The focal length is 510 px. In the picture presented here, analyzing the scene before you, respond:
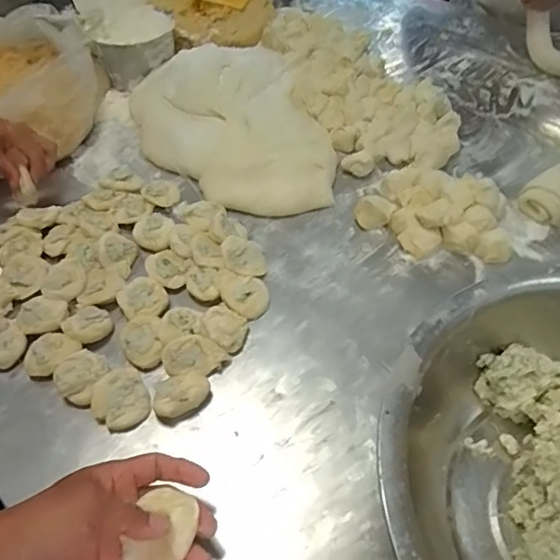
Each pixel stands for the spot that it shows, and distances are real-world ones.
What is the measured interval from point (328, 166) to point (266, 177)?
9.7cm

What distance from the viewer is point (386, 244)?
0.658 meters

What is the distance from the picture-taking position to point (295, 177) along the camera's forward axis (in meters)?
0.705

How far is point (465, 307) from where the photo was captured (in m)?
0.459

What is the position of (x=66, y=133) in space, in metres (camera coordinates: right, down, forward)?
(-0.321, -0.221, 0.749)

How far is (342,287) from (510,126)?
0.452 meters

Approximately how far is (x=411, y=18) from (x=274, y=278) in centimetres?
79.1

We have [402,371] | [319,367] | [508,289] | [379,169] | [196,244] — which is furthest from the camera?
[379,169]

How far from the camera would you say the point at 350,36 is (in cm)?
101.7

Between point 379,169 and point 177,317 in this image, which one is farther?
point 379,169

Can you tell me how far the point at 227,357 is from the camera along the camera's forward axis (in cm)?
54.9

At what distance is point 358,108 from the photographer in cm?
81.5

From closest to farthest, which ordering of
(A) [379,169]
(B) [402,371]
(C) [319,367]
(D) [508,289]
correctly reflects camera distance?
(B) [402,371], (D) [508,289], (C) [319,367], (A) [379,169]

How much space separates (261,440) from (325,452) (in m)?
0.063

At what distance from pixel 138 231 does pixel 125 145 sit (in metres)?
0.205

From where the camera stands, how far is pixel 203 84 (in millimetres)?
780

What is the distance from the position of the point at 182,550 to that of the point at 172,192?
463 mm

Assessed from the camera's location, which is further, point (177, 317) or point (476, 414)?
point (177, 317)

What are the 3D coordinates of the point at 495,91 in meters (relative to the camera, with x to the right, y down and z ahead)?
(0.387, -0.339, 0.901)

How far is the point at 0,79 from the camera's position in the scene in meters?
0.844

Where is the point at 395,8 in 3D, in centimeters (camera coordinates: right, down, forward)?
(26.2, -61.2, 112.0)

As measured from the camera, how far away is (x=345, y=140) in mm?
777
